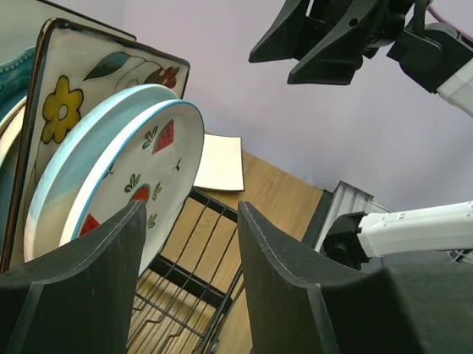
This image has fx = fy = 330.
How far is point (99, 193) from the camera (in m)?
0.240
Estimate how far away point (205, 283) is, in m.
0.510
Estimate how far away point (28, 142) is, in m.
0.203
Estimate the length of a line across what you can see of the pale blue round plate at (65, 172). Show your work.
Actual span ~ 14.0 cm
Edge pixels: (23, 238), (148, 85)
Span in pixels = sqrt((148 - 23)**2 + (238 - 85)**2) = 198 px
